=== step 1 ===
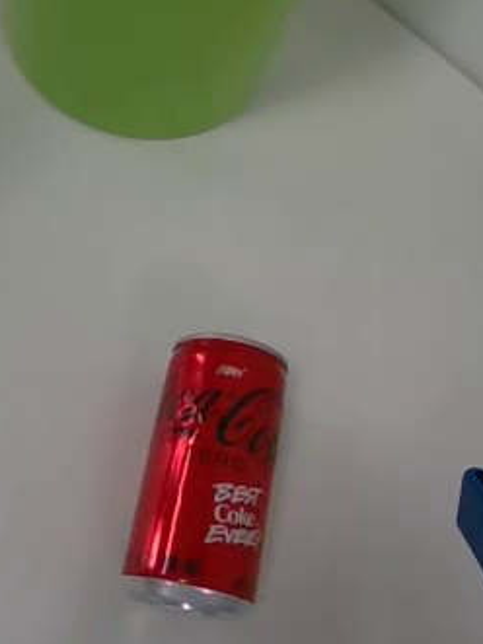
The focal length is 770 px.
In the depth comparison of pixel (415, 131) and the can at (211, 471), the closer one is the can at (211, 471).
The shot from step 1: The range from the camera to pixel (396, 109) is 0.460 meters.
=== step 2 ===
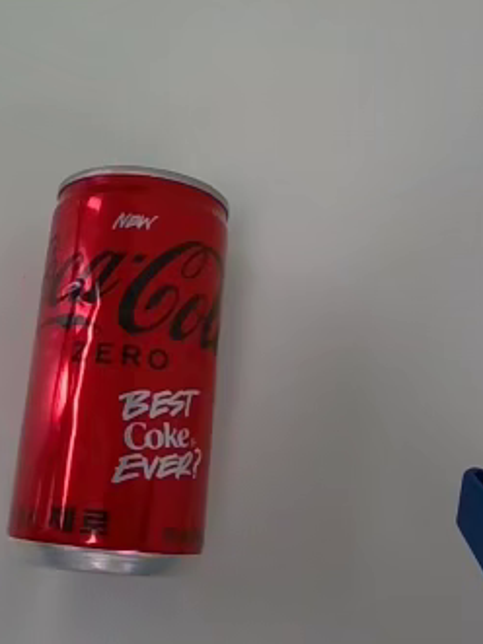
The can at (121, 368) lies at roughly 0.191 meters from the camera.
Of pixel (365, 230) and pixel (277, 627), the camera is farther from pixel (365, 230).
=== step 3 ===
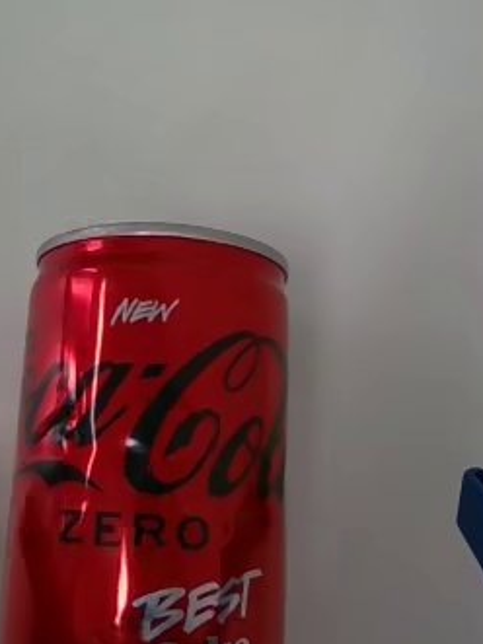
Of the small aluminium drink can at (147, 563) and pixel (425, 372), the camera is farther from pixel (425, 372).
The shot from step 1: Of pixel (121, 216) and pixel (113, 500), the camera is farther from pixel (121, 216).
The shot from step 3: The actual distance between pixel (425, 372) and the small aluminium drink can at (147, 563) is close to 0.094 meters.
